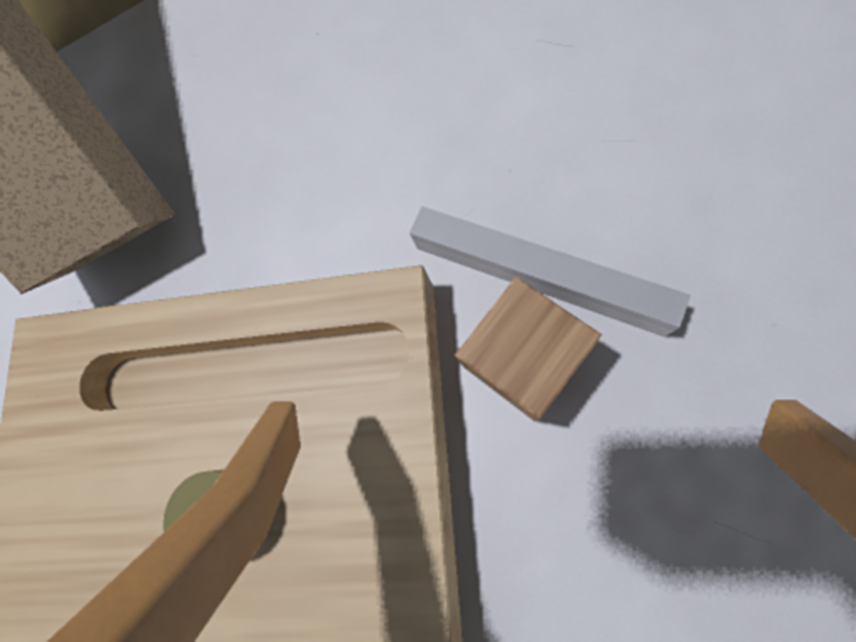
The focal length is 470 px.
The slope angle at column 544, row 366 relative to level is 0 deg.
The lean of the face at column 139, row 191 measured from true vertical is 0 deg.
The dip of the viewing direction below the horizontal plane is 73 deg.
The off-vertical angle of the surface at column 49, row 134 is 52 deg.
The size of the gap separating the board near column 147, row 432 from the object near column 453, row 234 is 1 cm.
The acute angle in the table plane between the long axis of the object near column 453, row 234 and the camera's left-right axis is 24 deg.
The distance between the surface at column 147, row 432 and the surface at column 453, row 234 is 10 cm.
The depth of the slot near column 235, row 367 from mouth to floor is 1 cm.
